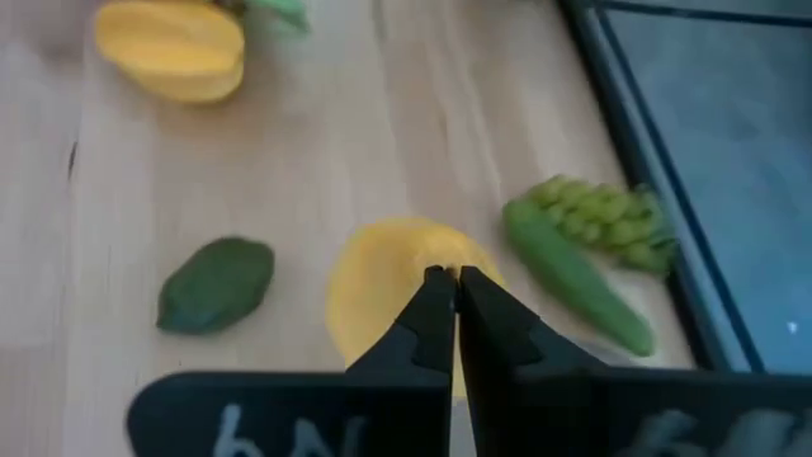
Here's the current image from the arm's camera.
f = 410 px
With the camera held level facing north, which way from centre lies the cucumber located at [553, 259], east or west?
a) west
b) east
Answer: b)
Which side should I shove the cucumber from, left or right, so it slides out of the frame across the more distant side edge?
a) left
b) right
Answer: b)
